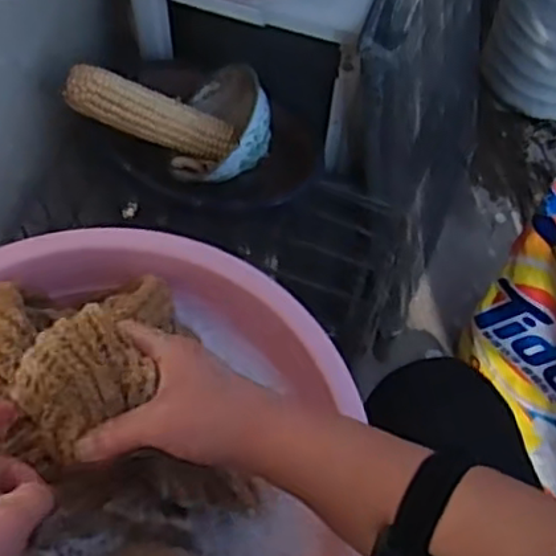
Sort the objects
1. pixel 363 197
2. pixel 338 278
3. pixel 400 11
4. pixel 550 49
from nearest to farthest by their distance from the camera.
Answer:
pixel 400 11, pixel 363 197, pixel 338 278, pixel 550 49

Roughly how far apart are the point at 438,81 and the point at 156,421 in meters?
0.63

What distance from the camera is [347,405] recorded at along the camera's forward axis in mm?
534

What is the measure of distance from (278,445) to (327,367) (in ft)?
0.39

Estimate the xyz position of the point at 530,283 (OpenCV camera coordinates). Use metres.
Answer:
(0.304, 0.007, 0.936)

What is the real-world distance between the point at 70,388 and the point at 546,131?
3.609 feet

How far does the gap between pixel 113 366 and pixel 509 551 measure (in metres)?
0.23

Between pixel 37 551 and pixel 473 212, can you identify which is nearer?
pixel 37 551

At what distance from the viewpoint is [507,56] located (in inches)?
50.19

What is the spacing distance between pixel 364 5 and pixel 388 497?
456 mm

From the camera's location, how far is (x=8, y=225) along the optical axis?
0.75 metres

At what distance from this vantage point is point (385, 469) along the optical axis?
40.2cm

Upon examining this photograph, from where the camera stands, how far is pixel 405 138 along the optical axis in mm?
846

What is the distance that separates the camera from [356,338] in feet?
3.54

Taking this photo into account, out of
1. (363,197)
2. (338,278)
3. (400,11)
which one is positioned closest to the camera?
(400,11)

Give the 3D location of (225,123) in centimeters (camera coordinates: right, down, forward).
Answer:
(-4.9, -14.5, 74.1)

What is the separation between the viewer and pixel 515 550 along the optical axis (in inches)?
13.65

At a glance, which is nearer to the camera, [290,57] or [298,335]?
[298,335]

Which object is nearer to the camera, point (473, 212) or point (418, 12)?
point (418, 12)

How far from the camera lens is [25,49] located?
2.305ft

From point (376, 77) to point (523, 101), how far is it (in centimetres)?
72.4

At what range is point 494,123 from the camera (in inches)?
52.10

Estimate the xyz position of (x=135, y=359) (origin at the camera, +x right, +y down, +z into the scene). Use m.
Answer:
(-0.081, 0.046, 0.464)
